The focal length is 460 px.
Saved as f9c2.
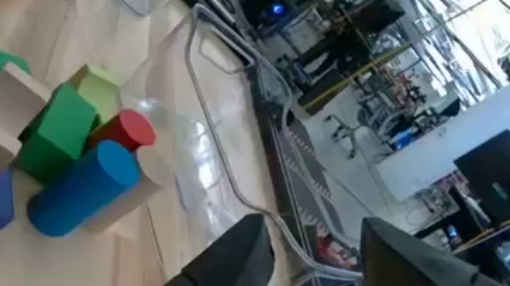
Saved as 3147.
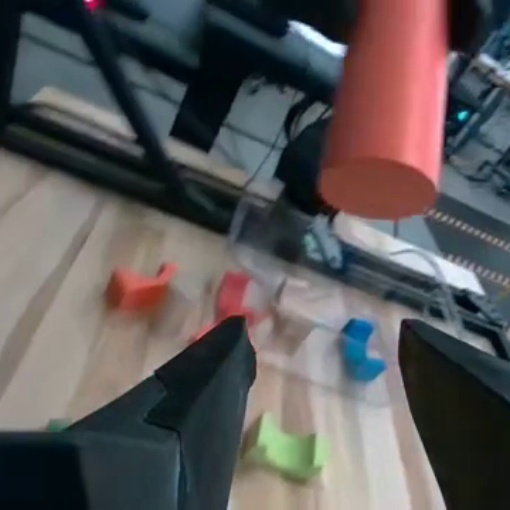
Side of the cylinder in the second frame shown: right.
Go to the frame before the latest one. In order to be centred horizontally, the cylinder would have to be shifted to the right.
